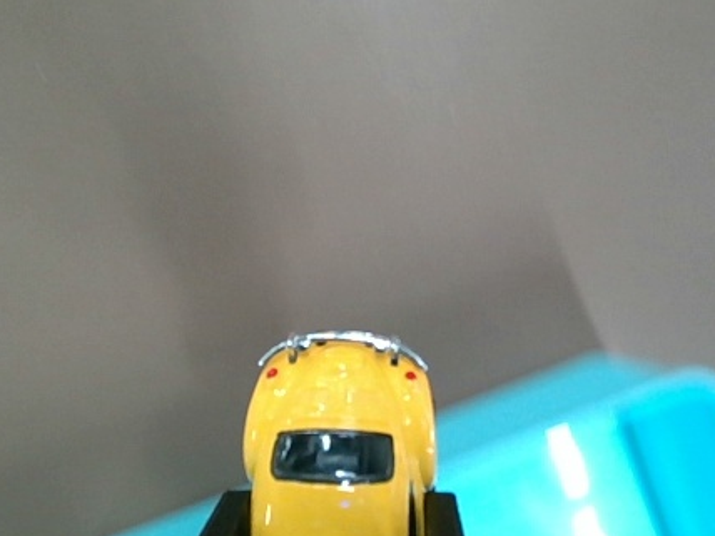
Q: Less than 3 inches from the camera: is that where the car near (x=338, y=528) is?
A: No
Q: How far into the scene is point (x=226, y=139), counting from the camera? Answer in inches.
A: 12.5 inches or so.
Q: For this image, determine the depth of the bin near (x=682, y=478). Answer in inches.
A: Maybe 11.0 inches.
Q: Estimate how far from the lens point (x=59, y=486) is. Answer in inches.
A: The camera is 12.8 inches from point (x=59, y=486).
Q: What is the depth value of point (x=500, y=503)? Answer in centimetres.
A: It's about 32.3 centimetres away.
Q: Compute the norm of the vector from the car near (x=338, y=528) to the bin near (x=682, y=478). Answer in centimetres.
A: Around 21.2 centimetres, point to point.
